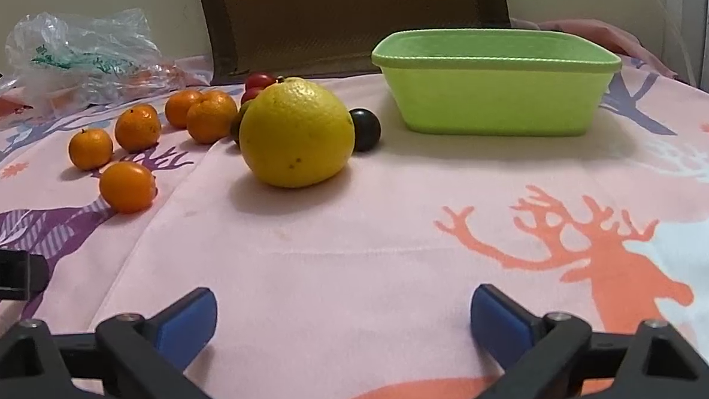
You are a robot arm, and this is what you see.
The large yellow citrus located at x=296, y=132 has a depth from the camera of 9 inches.
The large yellow citrus located at x=296, y=132 lies at a distance from the green bin located at x=496, y=91 of about 5 inches.
